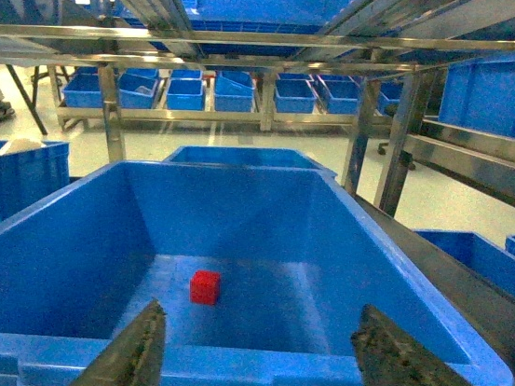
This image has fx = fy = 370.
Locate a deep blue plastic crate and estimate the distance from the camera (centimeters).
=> (199,366), 17.5 centimetres
